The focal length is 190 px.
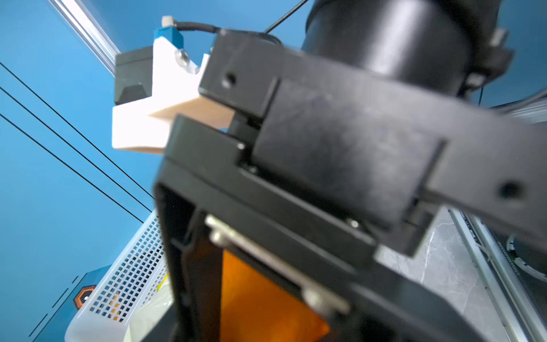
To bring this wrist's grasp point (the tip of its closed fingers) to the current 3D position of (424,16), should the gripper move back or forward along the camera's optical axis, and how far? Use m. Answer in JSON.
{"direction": "back", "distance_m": 0.045}

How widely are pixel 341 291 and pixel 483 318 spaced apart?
1.194ft

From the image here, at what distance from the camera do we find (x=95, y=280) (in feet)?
1.50

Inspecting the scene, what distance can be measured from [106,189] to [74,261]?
0.535ft

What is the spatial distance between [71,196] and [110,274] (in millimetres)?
198

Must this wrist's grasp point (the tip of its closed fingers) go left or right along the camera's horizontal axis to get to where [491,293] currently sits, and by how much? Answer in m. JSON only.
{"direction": "right", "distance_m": 0.296}

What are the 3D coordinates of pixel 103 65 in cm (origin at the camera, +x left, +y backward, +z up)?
(46.6, -54.7, 27.1)

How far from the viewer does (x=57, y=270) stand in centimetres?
41.0

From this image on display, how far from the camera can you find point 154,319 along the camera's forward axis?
6.5cm

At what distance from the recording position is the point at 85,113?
0.49 metres

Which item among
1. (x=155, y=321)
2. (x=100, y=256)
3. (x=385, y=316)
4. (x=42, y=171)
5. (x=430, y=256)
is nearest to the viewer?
(x=385, y=316)

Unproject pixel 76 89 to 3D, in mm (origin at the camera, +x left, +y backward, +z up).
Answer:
(484, -485, 185)

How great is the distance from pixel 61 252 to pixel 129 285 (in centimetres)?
16.5

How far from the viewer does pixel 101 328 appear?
0.42 meters

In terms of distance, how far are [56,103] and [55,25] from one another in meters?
0.18

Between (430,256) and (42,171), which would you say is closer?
(430,256)

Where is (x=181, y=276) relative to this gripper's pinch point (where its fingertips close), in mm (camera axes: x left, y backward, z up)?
(20, 47, 26)

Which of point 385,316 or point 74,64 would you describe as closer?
point 385,316

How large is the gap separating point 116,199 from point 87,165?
0.348 feet

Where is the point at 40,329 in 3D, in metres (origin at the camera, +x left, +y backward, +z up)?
(0.448, -0.379, -0.301)

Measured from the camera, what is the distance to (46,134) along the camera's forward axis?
1.410 feet

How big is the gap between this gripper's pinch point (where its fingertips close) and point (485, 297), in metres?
0.34

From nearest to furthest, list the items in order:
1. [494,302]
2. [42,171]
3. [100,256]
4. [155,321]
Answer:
1. [155,321]
2. [494,302]
3. [42,171]
4. [100,256]

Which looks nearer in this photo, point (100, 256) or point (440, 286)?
point (440, 286)

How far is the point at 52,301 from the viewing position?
397 mm

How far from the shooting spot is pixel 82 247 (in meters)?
0.45

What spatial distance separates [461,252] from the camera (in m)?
0.29
